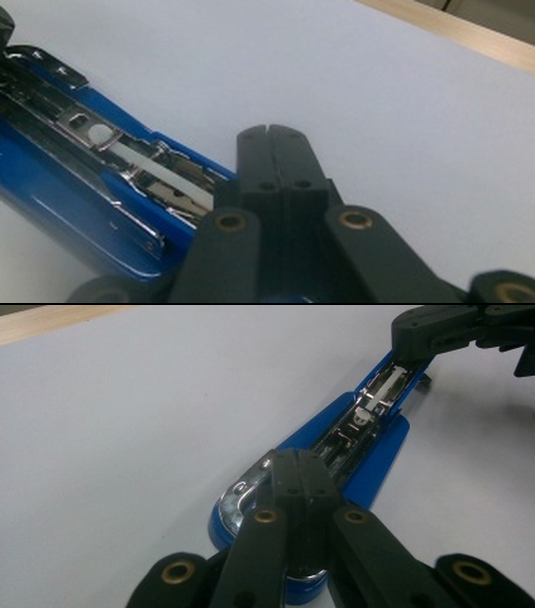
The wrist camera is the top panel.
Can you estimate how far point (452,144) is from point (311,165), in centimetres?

14.1 centimetres

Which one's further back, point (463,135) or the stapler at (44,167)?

Point (463,135)

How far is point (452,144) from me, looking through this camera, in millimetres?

203 millimetres

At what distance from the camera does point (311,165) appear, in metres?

0.087 metres

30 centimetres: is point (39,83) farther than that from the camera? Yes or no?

No

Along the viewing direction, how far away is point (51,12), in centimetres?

22.1 centimetres

